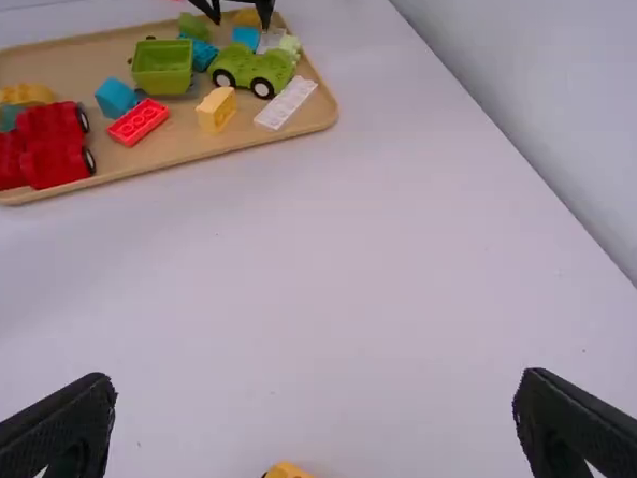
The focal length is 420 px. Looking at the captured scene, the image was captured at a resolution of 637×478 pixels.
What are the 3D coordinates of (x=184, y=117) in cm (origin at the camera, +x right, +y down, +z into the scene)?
(-15.4, -13.9, 48.0)

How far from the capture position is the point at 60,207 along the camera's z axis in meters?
0.405

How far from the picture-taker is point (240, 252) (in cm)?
38.5

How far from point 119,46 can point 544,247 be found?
1.870ft

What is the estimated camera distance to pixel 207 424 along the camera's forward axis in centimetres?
30.2

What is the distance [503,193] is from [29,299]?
18.05 inches

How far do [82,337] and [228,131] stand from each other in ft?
0.847

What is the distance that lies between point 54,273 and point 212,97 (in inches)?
9.31

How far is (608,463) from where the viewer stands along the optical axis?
6.6 centimetres

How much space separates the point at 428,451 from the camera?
29.9cm

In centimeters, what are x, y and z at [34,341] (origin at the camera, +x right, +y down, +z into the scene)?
(-22.6, 8.1, 33.0)

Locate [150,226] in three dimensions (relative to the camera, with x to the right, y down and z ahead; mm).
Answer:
(-159, -12, 398)

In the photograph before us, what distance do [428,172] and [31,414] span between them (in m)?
0.431

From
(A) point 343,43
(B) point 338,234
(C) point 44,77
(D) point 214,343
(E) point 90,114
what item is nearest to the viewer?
(D) point 214,343

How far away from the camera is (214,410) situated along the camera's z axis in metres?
0.308

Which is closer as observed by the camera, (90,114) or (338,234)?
(338,234)

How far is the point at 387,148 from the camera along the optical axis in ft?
1.548

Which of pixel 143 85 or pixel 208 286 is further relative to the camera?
pixel 143 85

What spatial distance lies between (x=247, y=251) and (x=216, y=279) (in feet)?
0.126

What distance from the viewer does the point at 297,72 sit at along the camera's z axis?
536 millimetres

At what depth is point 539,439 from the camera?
86 millimetres

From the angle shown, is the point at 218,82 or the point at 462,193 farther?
the point at 218,82

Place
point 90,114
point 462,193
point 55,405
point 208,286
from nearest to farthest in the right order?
point 55,405
point 208,286
point 462,193
point 90,114
